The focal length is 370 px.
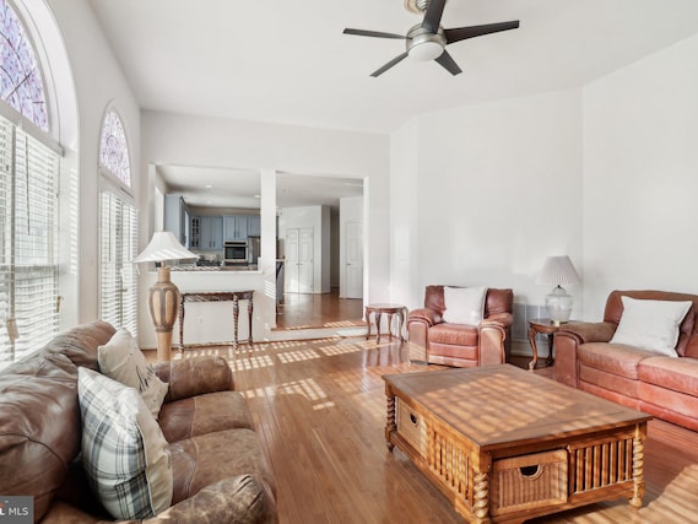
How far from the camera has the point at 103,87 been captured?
3.18 meters

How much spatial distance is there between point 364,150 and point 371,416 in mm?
4123

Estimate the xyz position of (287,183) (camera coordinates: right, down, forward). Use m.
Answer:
(-1.26, -1.61, 7.58)

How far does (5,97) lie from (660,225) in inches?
202

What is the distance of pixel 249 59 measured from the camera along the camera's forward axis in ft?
11.9

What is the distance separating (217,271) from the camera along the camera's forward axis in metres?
5.09

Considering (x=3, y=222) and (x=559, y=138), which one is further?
(x=559, y=138)

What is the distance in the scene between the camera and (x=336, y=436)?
252 cm

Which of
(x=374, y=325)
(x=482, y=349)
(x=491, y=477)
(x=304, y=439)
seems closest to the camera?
(x=491, y=477)

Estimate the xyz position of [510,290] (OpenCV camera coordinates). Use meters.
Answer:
(1.91, 0.33, 4.43)

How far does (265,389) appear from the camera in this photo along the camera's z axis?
11.1ft

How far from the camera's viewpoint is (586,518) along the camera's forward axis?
1.75 meters

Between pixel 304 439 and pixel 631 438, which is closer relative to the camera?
pixel 631 438

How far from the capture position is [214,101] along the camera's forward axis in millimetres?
4558

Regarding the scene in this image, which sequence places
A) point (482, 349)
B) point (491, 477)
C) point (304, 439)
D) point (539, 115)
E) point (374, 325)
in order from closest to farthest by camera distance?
point (491, 477)
point (304, 439)
point (482, 349)
point (539, 115)
point (374, 325)

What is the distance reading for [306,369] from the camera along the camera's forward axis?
3.98 m

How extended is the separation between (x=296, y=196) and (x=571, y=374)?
7221 mm

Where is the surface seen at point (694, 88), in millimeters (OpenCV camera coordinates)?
(3084, -1543, 3383)

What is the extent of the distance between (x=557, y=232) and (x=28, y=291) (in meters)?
5.01

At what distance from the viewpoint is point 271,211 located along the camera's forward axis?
5.36 m

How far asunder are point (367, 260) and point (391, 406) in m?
3.60

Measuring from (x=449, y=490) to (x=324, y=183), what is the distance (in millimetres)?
6510
